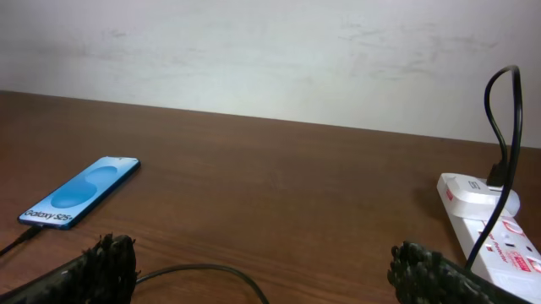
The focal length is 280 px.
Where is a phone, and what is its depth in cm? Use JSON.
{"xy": [59, 211], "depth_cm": 34.6}
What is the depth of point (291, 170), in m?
0.454
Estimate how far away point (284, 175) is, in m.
0.441
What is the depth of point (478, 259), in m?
0.271
